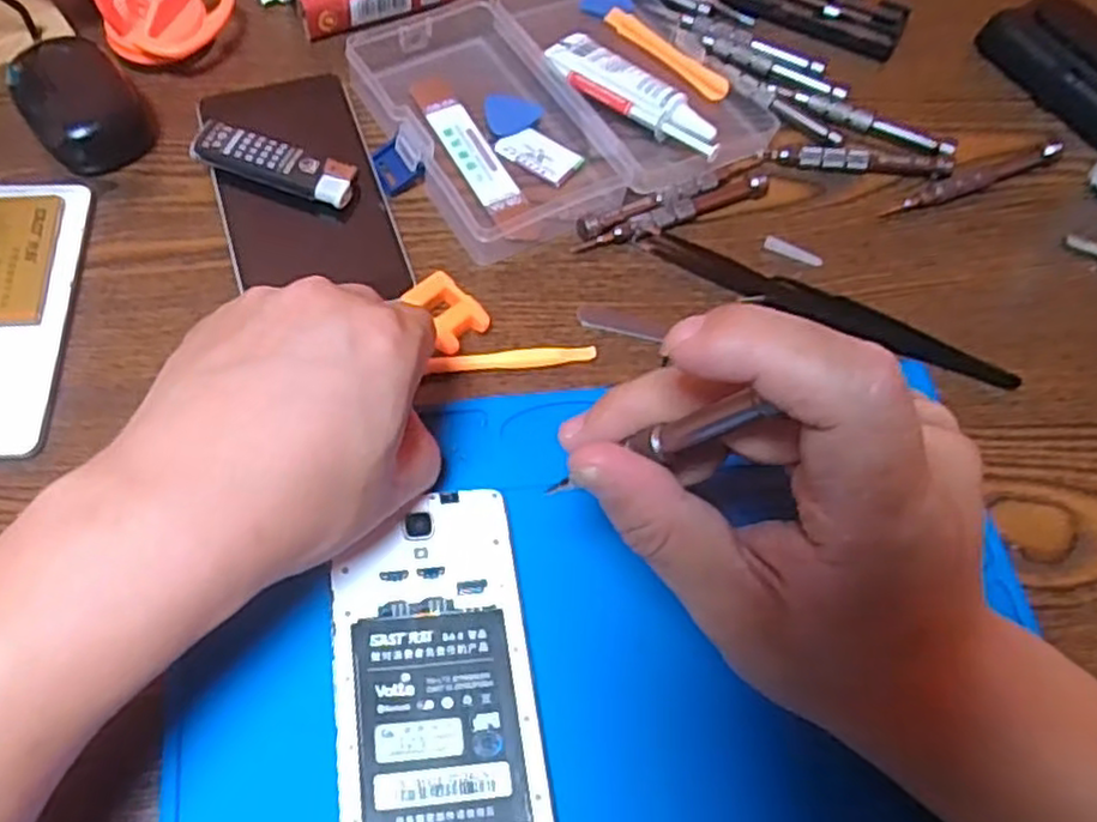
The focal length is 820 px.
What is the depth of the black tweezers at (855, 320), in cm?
36.6
